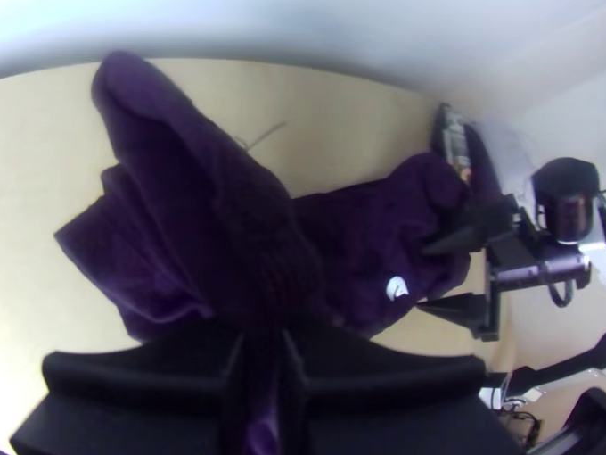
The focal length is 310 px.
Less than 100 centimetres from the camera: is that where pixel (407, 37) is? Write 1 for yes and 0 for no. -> 1
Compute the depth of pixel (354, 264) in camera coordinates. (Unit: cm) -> 34.9 centimetres
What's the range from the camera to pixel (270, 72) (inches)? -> 14.9 inches
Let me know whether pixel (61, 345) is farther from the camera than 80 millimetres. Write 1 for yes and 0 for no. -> 1
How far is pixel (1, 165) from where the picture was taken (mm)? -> 169 millimetres
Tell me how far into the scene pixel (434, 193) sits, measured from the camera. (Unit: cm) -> 37.7 centimetres
